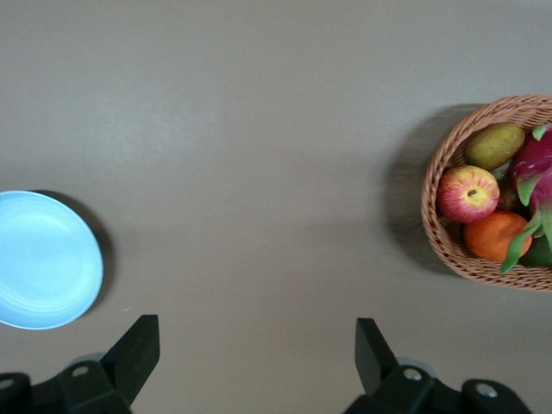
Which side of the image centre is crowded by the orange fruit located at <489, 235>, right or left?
right
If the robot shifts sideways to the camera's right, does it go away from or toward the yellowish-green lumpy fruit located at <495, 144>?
toward
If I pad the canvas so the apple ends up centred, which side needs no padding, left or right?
left
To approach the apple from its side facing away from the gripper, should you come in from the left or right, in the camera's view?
right
